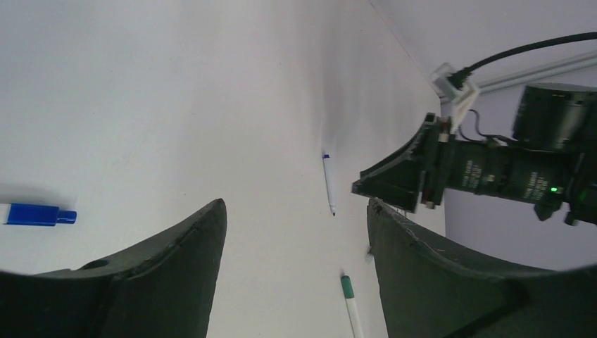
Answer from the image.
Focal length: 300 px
From where the picture was taken, the surface at <251, 237> is about thirty-two centimetres away.
Measured from the camera, the surface at <448, 151> is thirty centimetres away.
The surface at <59, 25> has a depth from the camera of twenty-one centimetres.
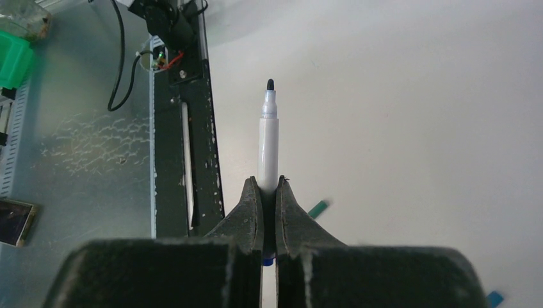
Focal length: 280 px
From where the picture was taken, the surface at <476, 130> is about thirty-eight centimetres away.
Measured from the camera, the surface at <523, 279> is thirty-two centimetres away.
The surface at <191, 42> has a depth from the camera of fifty-five centimetres.
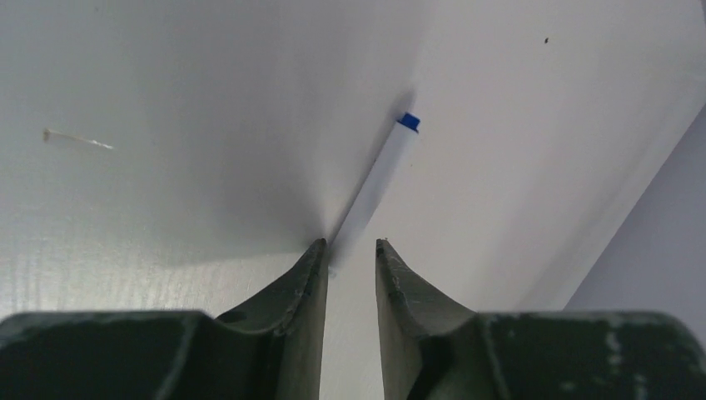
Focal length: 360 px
From where the picture was taken, the surface at <321, 38> is about ten centimetres away.
Measured from the camera, the surface at <316, 278> is ten centimetres away.
The surface at <373, 188> has a depth from the camera of fifteen centimetres.
